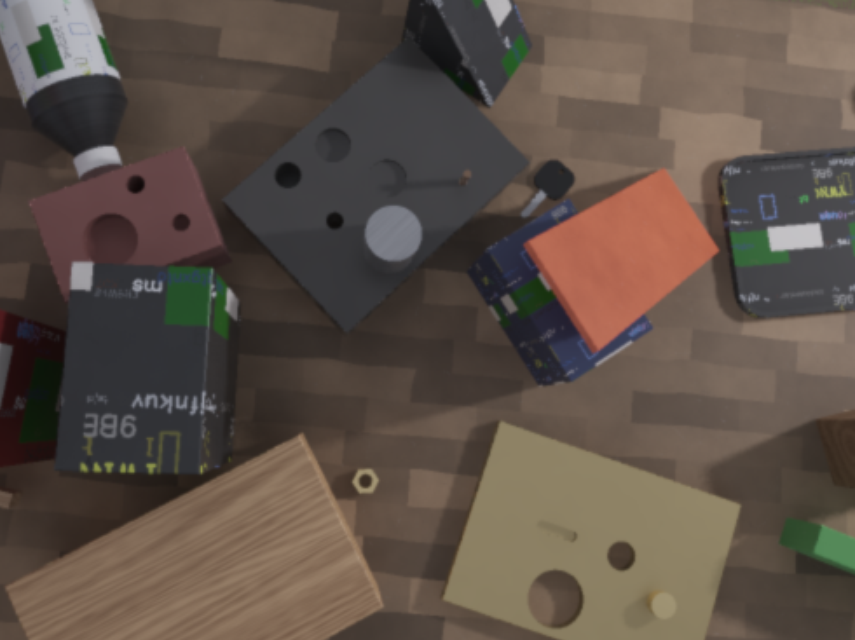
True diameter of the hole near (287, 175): 1.9 centimeters
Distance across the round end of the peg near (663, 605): 1.7 centimeters
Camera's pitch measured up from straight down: 8°
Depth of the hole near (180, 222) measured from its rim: 0.9 centimeters
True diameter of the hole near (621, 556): 2.1 centimeters
